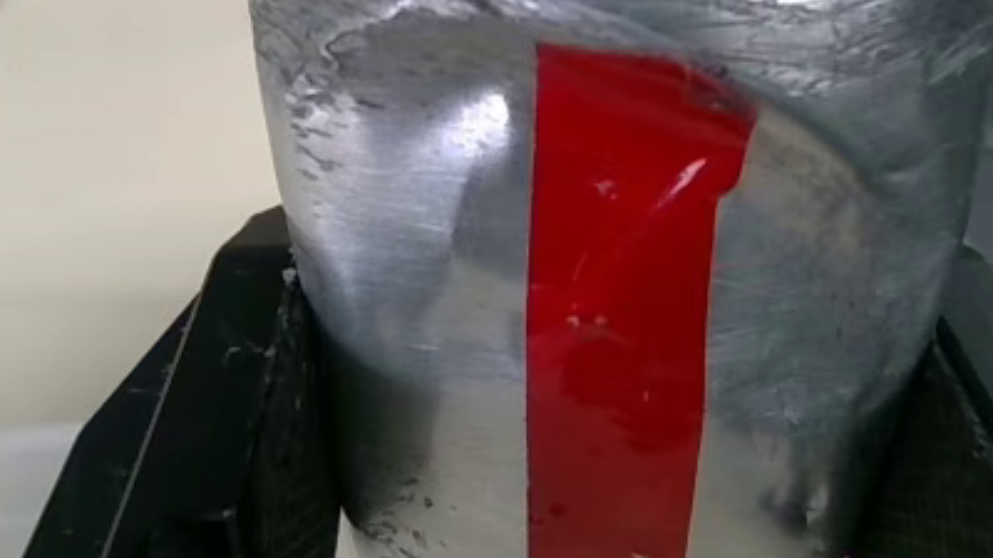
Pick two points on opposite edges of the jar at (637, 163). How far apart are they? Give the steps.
Physical span ≈ 4.6 cm
Edges: (272, 139), (970, 185)
Span in the image = √((970 - 272)² + (185 - 139)²) = 700 px
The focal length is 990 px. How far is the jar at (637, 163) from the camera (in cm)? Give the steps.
Depth = focal length · physical span / span in the image = 990 · 4.6 / 700 = 6.5 cm
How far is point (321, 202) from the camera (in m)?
0.064
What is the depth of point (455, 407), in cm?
6.6
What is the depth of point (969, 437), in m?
0.063
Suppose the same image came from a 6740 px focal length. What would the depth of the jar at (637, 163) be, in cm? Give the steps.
Depth = focal length · physical span / span in the image = 6740 · 4.6 / 700 = 44.3 cm
